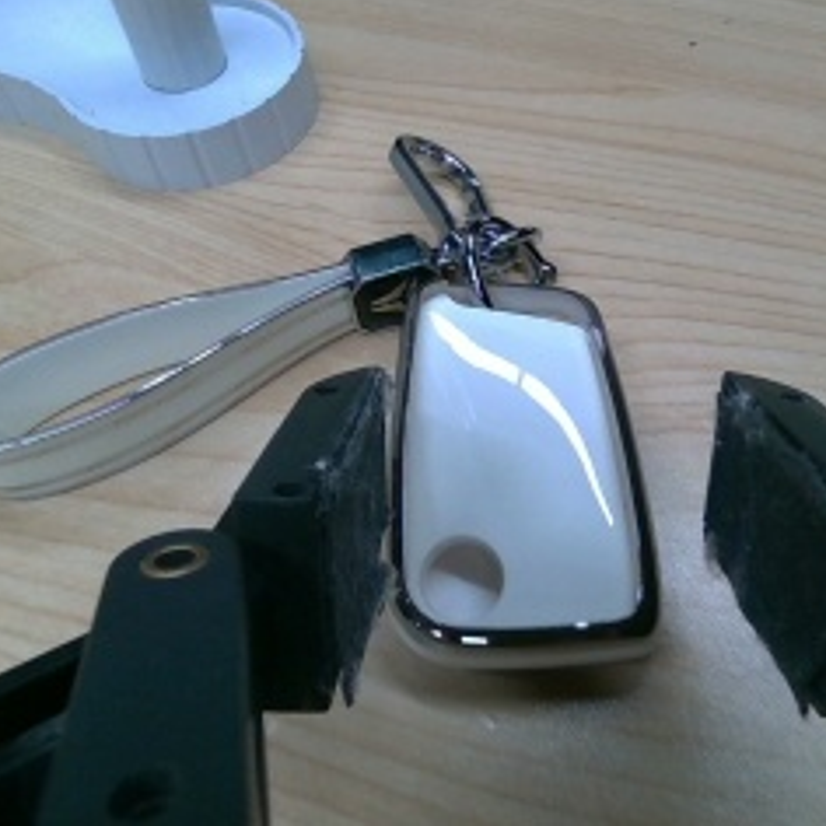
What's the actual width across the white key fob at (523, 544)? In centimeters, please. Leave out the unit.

3.8

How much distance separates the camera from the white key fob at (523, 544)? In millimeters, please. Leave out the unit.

115

